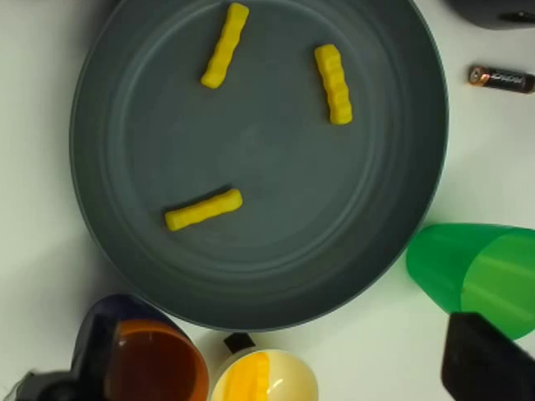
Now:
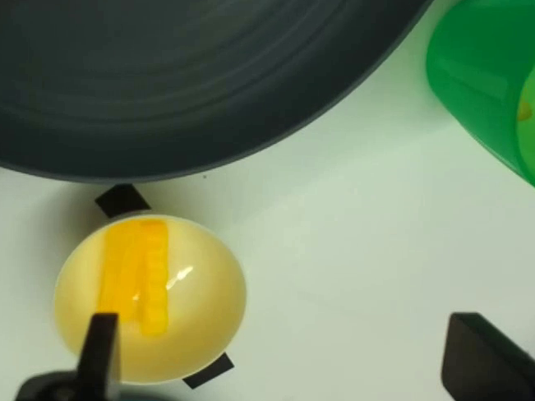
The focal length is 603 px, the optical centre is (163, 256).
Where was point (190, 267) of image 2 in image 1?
[281, 379]
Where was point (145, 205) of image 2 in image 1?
[255, 345]
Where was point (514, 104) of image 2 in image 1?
[458, 294]
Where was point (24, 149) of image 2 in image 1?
[204, 314]
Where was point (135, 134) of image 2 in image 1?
[257, 304]
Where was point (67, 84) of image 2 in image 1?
[220, 277]
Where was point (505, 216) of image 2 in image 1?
hidden
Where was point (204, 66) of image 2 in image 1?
[291, 266]
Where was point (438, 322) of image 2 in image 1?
out of view
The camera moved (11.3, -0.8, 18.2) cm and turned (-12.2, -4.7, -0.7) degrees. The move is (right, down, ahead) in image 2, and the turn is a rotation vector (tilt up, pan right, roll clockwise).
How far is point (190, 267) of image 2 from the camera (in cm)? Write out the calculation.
Match in image 1: (281, 379)
Lens distortion: small
Corrected for the turn = (281, 379) rotated by (12.2, 4.7, 0.7) degrees = (330, 252)
Parallax in x = 330 - 190 = 140 px
Pixels from centre = 330 - 163 = 167 px
Depth = (focal length · move right - pixels from centre · move ahead) / parallax = (603 · 11.3 - 167 · 18.2) / 140 = (6813.9 - 3039.4) / 140 = 3774.5 / 140 = 27.0 cm
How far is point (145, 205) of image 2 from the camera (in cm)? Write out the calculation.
Match in image 1: (255, 345)
Lens distortion: small
Corrected for the turn = (255, 345) rotated by (12.2, 4.7, 0.7) degrees = (305, 218)
Parallax in x = 305 - 145 = 160 px
Pixels from centre = 305 - 163 = 142 px
Depth = (focal length · move right - pixels from centre · move ahead) / parallax = (603 · 11.3 - 142 · 18.2) / 160 = (6813.9 - 2584.4) / 160 = 4229.5 / 160 = 26.4 cm
